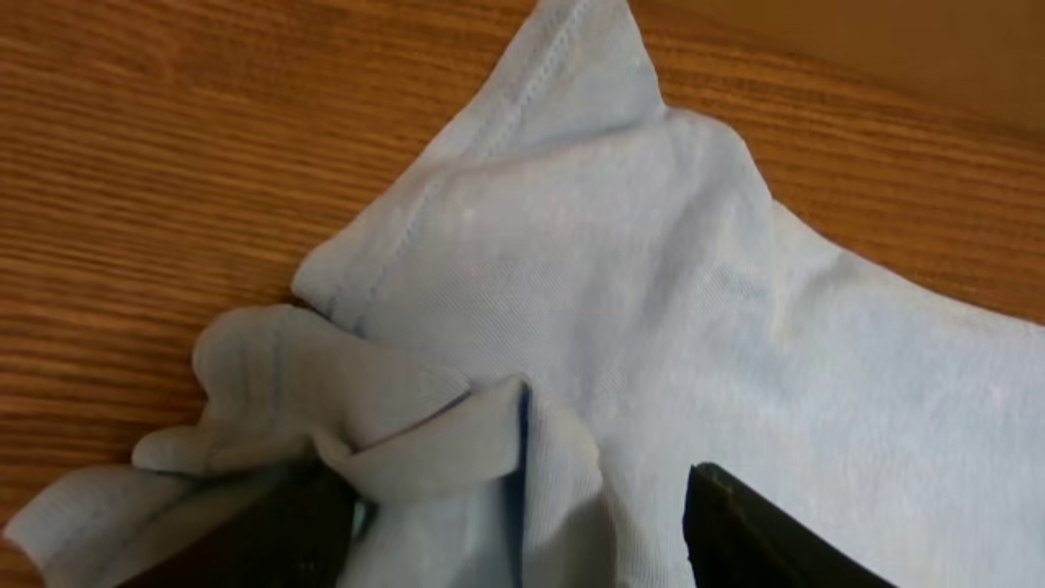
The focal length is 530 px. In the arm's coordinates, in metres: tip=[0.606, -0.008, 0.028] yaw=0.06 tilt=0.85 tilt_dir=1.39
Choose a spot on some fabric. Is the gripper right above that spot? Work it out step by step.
Fabric: at (578, 262)
Where the gripper would land: (498, 484)
Error right in the image ~ 0.018 m
Error up in the image ~ 0.052 m
Image right, in the arm's axes = (cos(yaw), sin(yaw)) = (cos(0.06), sin(0.06)) = (0.998, 0.060)
Image up, in the arm's axes = (-sin(yaw), cos(yaw)) = (-0.060, 0.998)
Move = error right * image right + error up * image up = 0.018 * (0.998, 0.060) + 0.052 * (-0.060, 0.998) = (0.015, 0.053) m
Target = tip + move = (0.606, -0.008) + (0.015, 0.053) = (0.621, 0.045) m
Distance to move = sqrt(0.015**2 + 0.053**2) = 0.055 m
Lined up (within 0.02 m)? 0.055 >= 0.02, so no
